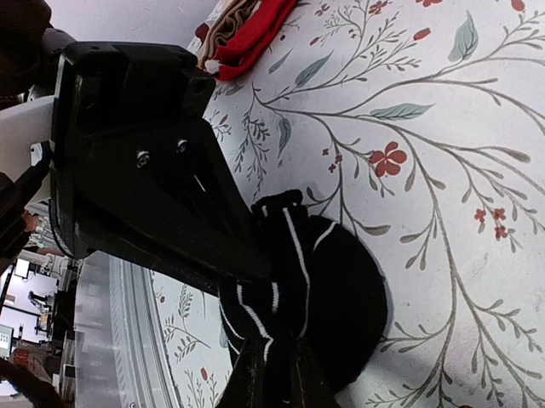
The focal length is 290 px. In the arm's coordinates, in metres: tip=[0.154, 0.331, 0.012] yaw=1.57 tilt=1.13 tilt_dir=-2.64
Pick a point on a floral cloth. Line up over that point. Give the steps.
Floral cloth: pixel (396, 110)
Spot straight below the gripper: (304, 348)
Error right in the picture ≈ 0.056 m
Error up in the picture ≈ 0.085 m
Picture right, in the arm's axes = (cos(yaw), sin(yaw)) = (cos(1.57), sin(1.57)) = (0.001, 1.000)
Picture up, in the arm's axes = (-sin(yaw), cos(yaw)) = (-1.000, 0.001)
Move = error right · picture right + error up · picture up = 0.056 · (0.001, 1.000) + 0.085 · (-1.000, 0.001) = (-0.085, 0.056) m
Target = tip + move = (0.154, 0.331) + (-0.085, 0.056) = (0.069, 0.387) m
Length of the move = √((-0.085)² + 0.056²) = 0.102 m
Lined up already (within 0.02 m)? 0.102 ≥ 0.02, so no
